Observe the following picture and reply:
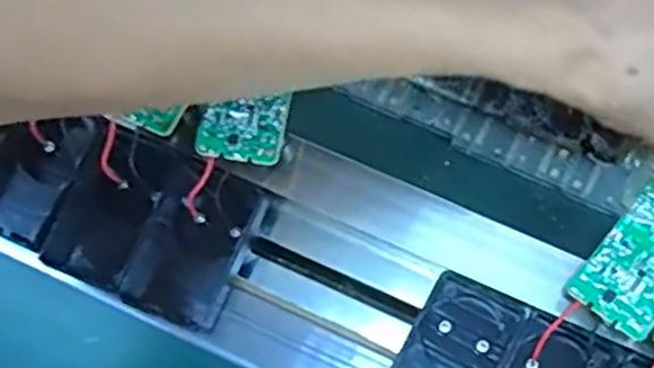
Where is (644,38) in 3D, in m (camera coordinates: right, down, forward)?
(0.122, -0.055, 0.269)

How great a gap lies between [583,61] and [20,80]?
0.199m

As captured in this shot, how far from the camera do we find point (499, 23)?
0.266 m

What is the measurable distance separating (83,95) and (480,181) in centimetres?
21.7

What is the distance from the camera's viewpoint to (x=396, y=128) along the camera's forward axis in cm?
41.7

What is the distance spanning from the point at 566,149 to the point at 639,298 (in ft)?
0.415

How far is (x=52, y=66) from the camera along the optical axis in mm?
258

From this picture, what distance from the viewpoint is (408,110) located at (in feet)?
1.369

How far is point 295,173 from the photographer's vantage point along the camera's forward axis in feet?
1.207

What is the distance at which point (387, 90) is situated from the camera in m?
0.418

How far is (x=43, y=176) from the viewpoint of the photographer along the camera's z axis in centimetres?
38.8

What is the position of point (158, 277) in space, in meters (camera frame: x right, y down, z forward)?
(-0.076, 0.044, 0.346)

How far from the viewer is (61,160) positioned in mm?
389

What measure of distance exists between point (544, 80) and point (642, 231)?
0.260 feet

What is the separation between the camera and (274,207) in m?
0.360

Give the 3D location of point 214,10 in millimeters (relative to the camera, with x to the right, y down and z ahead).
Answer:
(-36, -57, 255)

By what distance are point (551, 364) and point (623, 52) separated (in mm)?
138

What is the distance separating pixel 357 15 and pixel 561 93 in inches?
3.41
